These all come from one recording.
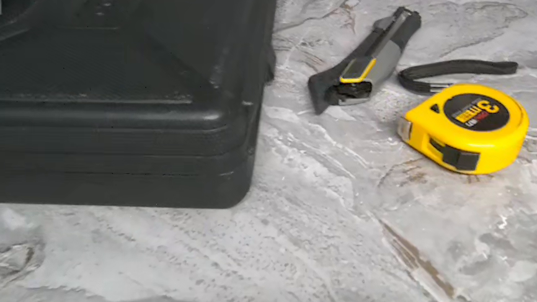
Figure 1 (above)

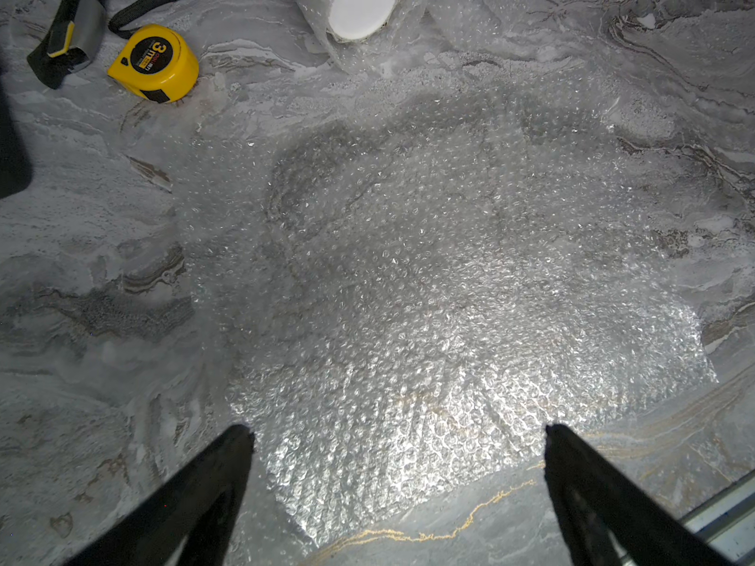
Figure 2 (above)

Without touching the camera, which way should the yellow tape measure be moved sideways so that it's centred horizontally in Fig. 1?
left

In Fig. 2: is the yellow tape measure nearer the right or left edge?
left

